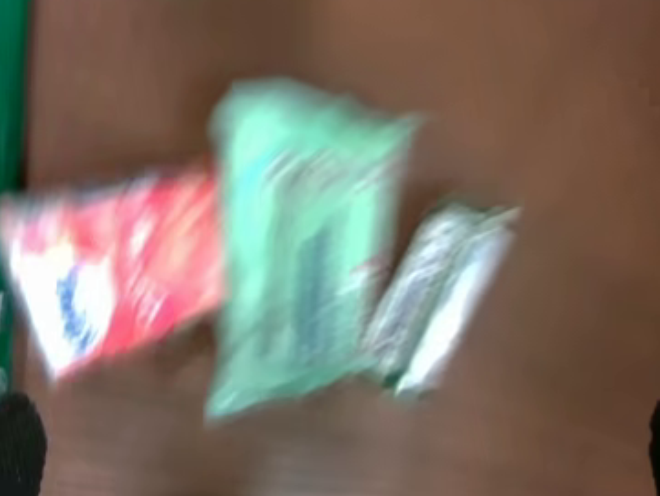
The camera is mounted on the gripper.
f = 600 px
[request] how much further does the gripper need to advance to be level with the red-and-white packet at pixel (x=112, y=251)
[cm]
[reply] 10.5 cm or so.
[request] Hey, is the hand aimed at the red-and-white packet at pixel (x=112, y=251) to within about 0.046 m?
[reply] no
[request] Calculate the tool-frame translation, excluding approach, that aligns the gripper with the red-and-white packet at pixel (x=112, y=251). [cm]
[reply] It's 8.1 cm to the left and 2.8 cm down in the gripper's frame.
